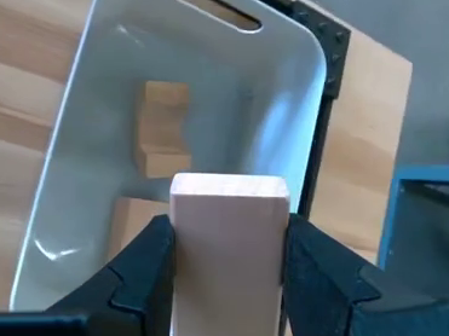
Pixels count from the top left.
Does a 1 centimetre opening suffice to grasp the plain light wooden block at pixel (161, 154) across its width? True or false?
false
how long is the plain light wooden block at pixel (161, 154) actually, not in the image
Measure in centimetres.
I'd say 5.9 centimetres.
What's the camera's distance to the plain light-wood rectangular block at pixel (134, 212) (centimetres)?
Around 24.3 centimetres.
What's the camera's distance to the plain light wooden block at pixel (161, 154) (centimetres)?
It's 24.8 centimetres away.
